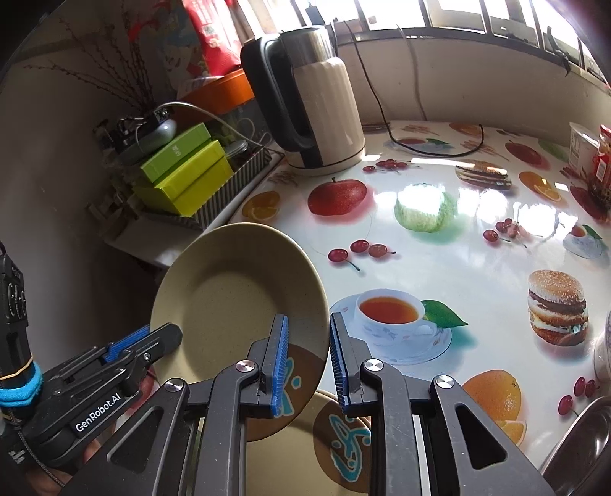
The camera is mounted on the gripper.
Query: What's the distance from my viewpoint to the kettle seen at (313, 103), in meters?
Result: Approximately 0.270 meters
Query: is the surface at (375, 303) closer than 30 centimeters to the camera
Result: Yes
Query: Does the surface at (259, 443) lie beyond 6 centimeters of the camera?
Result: Yes
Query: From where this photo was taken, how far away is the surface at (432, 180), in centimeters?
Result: Approximately 27.3 centimeters
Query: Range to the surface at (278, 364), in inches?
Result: Approximately 3.2 inches
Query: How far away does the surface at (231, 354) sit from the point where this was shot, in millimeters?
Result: Approximately 131 millimeters
